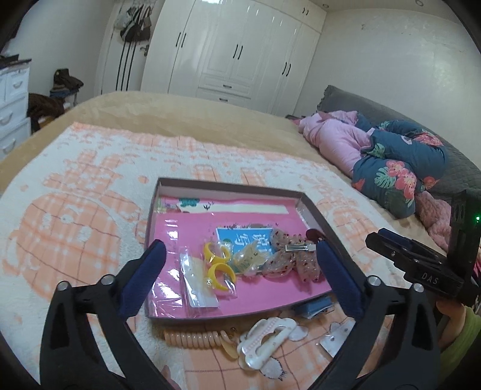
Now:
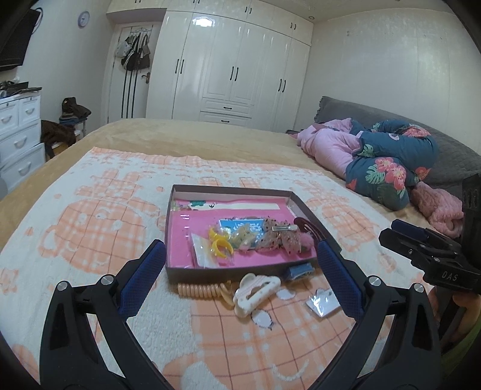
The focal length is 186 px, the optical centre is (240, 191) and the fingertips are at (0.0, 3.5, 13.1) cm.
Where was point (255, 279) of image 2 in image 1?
[267, 324]
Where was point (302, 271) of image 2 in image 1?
[321, 307]
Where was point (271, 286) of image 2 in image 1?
[285, 334]
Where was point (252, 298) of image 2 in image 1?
[263, 352]
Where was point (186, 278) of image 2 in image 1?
[175, 325]
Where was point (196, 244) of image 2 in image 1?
[186, 271]
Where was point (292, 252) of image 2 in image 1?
[308, 279]
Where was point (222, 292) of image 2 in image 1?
[223, 342]
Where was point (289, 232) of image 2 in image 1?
[306, 254]
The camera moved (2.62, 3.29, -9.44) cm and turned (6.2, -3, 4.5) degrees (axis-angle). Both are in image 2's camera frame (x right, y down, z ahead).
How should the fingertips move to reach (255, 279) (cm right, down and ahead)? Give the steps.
In image 1: (267, 324)
Lens distortion: too large to triangulate
Estimated depth ≈ 23.2 cm
Right of the camera ≈ 2.2 cm
Down from the camera ≈ 12.1 cm
From the fingertips = (right, down, depth) − fingertips = (2.2, 12.1, 23.2) − (0.0, 3.5, 13.1) = (2.2, 8.6, 10.1) cm
Between the fingers? no
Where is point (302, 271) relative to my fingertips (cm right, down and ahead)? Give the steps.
In image 1: (321, 307)
Lens distortion: too large to triangulate
Estimated depth ≈ 25.5 cm
Right of the camera ≈ 9.6 cm
Down from the camera ≈ 12.3 cm
From the fingertips = (right, down, depth) − fingertips = (9.6, 12.3, 25.5) − (0.0, 3.5, 13.1) = (9.6, 8.8, 12.4) cm
Between the fingers? no
